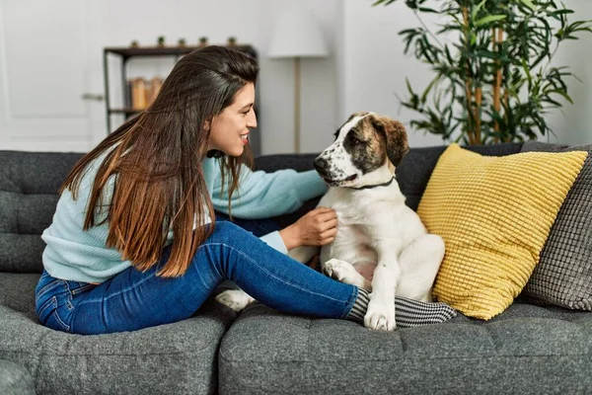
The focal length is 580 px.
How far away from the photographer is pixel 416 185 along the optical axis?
2.27 meters

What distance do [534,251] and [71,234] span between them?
138 cm

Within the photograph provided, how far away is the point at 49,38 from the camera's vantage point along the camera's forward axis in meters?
5.01

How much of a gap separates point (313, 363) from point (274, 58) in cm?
398

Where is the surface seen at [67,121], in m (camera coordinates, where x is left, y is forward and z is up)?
(2.03, 5.13, 0.67)

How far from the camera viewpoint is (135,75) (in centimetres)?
519

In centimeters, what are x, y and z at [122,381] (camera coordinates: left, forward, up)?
(43, 145, -46)

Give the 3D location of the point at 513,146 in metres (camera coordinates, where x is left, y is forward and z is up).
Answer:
(-0.85, 2.25, 0.20)

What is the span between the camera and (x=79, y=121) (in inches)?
202

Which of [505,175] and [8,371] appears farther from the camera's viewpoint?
[505,175]

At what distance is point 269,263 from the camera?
1595 mm

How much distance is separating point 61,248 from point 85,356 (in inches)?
14.4

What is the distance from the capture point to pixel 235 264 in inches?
62.4

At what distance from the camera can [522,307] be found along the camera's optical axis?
5.73ft

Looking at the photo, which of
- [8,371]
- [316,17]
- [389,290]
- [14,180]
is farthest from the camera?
[316,17]

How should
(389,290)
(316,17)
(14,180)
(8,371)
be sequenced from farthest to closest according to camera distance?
(316,17) > (14,180) > (389,290) > (8,371)

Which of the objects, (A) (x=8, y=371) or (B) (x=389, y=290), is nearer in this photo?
(A) (x=8, y=371)

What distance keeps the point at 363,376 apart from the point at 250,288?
407mm

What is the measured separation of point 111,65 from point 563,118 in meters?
3.83

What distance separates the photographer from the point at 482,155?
2248 millimetres

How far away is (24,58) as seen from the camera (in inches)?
199

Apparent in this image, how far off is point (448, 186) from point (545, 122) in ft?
3.41

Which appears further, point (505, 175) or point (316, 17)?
point (316, 17)
